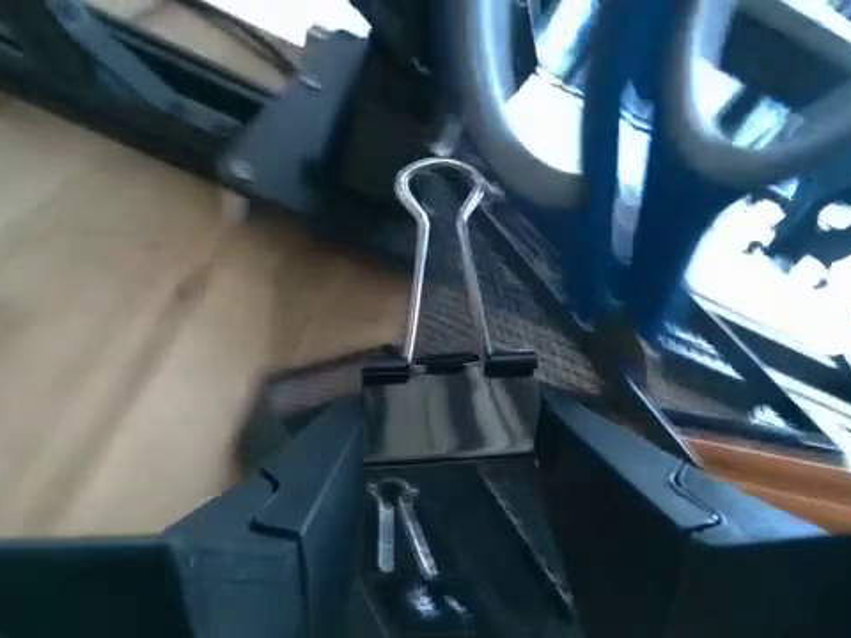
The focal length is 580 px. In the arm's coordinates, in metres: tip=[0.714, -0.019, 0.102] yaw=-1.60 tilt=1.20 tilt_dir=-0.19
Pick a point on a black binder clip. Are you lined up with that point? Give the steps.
Black binder clip: at (449, 412)
Going straight down, the gripper lands at: (457, 416)
Error right in the image ≈ -0.003 m
Error up in the image ≈ -0.001 m
Image right, in the arm's axes = (cos(yaw), sin(yaw)) = (cos(-1.60), sin(-1.60)) = (-0.029, -1.000)
Image up, in the arm's axes = (-sin(yaw), cos(yaw)) = (1.000, -0.029)
Move = error right · image right + error up · image up = -0.003 · (-0.029, -1.000) + (-0.001) · (1.000, -0.029) = (-0.001, 0.003) m
Target = tip + move = (0.714, -0.019) + (-0.001, 0.003) = (0.713, -0.016) m
Length of the move = √((-0.001)² + 0.003²) = 0.003 m
Lined up (within 0.02 m)? 0.003 < 0.02, so yes
